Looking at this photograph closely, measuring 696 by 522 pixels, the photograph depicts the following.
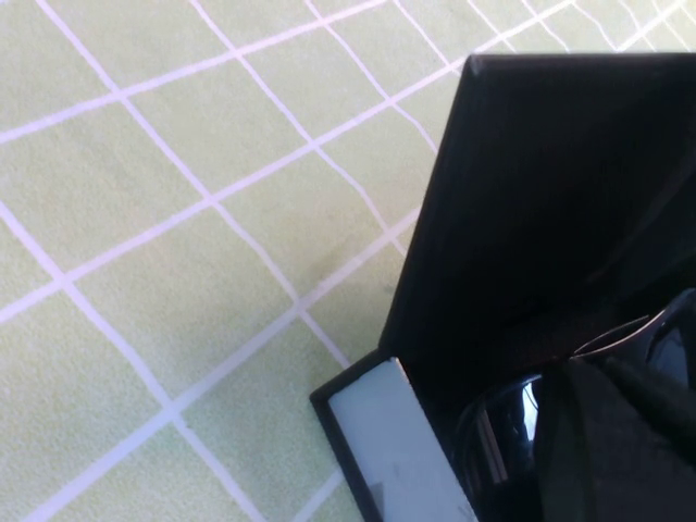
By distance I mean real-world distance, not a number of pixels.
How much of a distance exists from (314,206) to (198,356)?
2.52 inches

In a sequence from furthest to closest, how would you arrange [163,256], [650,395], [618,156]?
[163,256]
[618,156]
[650,395]

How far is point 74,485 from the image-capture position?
0.441ft

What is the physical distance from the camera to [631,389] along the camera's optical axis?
0.097 meters

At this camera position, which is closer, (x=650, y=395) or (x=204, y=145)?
(x=650, y=395)

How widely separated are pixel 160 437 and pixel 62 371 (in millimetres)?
26

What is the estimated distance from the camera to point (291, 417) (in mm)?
166

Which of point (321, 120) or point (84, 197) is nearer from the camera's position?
point (84, 197)

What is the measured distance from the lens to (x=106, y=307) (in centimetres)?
15.4

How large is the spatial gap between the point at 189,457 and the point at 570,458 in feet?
0.321

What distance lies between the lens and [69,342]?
0.146 meters

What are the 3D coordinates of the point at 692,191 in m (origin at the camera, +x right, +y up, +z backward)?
(0.085, 0.019, -0.161)

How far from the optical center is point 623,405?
92mm

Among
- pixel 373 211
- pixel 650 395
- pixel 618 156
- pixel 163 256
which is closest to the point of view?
pixel 650 395

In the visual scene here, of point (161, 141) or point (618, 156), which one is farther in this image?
point (161, 141)

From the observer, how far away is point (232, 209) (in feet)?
0.609

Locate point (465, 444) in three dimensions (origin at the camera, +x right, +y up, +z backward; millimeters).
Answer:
(29, -41, -156)

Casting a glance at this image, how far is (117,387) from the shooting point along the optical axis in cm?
14.7

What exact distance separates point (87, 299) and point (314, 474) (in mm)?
69

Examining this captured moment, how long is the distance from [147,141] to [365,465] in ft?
0.345

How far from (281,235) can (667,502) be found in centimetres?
13.9

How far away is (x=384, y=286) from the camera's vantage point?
203mm

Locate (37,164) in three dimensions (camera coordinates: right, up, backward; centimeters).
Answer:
(-7.6, 2.6, -16.3)
